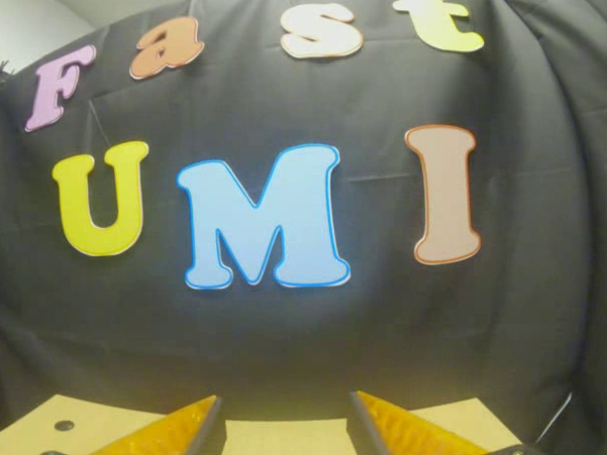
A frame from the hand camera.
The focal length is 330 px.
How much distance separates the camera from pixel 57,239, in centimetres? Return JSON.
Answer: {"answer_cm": 66.8}
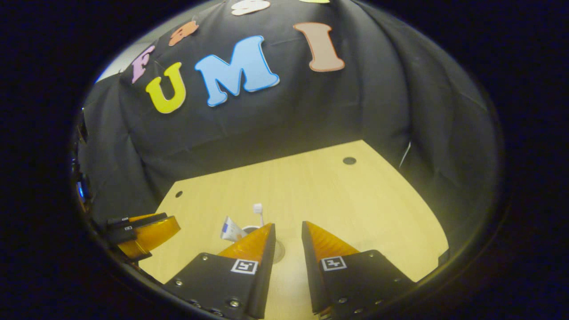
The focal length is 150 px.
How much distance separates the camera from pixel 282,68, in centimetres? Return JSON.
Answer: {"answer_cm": 40.8}
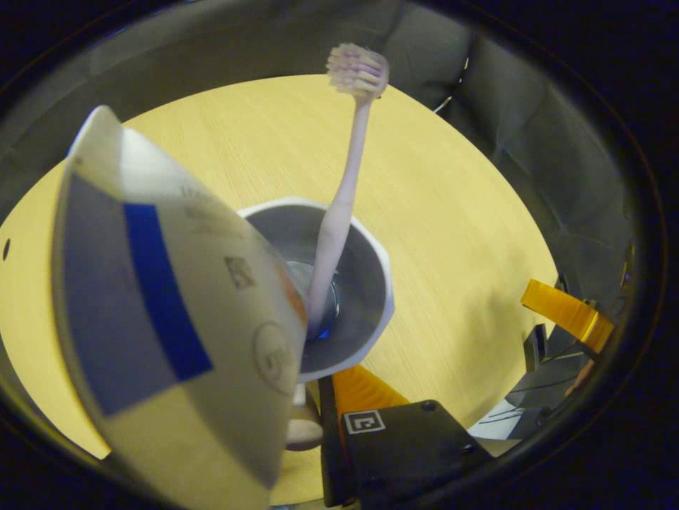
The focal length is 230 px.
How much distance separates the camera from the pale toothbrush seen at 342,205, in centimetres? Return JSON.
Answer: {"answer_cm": 9.4}
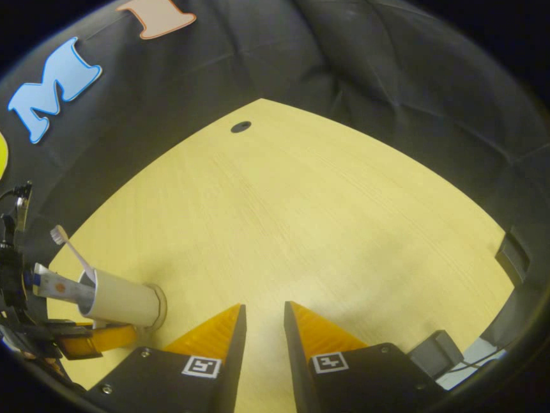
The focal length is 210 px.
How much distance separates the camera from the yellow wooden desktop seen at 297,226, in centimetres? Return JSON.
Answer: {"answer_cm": 25.6}
